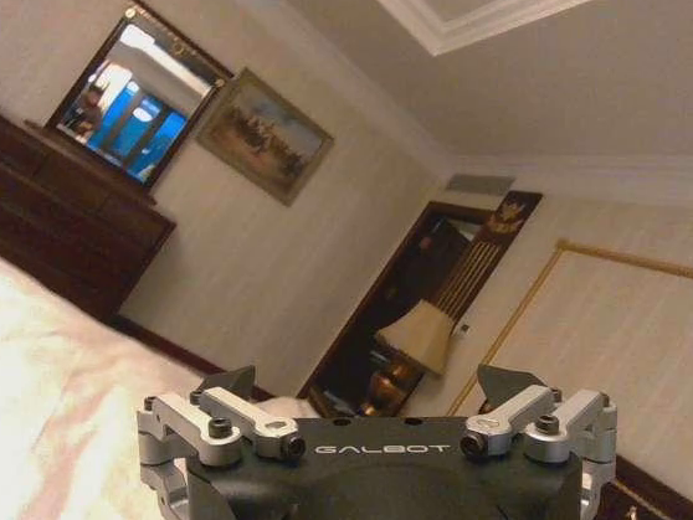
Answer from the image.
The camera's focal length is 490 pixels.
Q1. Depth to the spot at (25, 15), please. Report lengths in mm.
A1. 2708 mm

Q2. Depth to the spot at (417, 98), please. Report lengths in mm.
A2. 3311 mm

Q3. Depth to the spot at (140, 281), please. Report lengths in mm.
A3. 3242 mm

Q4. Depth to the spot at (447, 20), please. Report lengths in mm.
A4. 2537 mm

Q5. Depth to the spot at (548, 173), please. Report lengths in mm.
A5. 2949 mm

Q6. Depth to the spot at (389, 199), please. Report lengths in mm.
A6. 3775 mm

